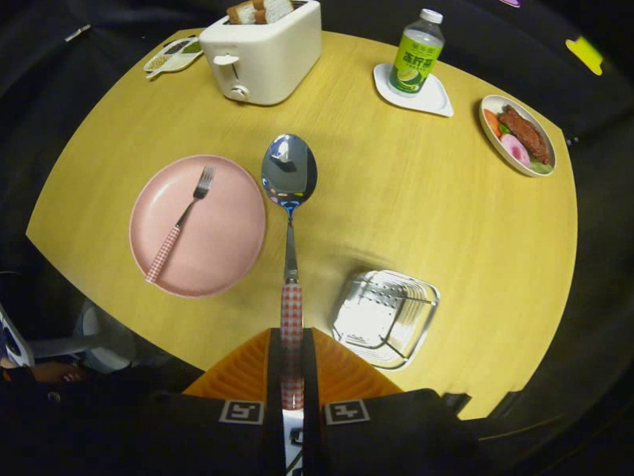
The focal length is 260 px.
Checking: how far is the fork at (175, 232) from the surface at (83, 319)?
117.4cm.
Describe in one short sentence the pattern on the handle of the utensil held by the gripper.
The handle has a red and white checked pattern.
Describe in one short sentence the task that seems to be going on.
The gripper seems to be moving a utensil while handling tableware on a table.
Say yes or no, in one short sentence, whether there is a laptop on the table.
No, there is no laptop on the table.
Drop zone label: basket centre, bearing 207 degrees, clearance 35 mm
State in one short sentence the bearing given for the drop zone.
The drop zone bearing is 207 degrees.
